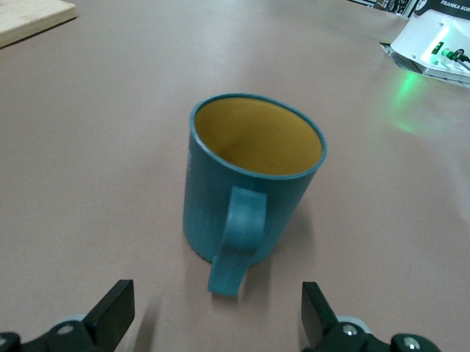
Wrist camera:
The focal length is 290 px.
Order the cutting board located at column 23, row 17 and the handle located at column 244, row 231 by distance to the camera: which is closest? Between the cutting board located at column 23, row 17 and the handle located at column 244, row 231, the one more in the foreground is the handle.
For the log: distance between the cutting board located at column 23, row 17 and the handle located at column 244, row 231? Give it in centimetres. From the cutting board located at column 23, row 17 to the handle located at column 244, row 231 it is 46.2 centimetres.
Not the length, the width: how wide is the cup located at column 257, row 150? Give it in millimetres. Side to side, the width of the cup located at column 257, row 150 is about 70 millimetres.
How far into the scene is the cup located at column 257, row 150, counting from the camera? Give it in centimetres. The distance from the camera to the cup located at column 257, row 150 is 21.5 centimetres.
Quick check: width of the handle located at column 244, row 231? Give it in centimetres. The handle located at column 244, row 231 is roughly 1.7 centimetres across.
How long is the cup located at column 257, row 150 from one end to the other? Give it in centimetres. Tip to tip, the cup located at column 257, row 150 measures about 11.8 centimetres.
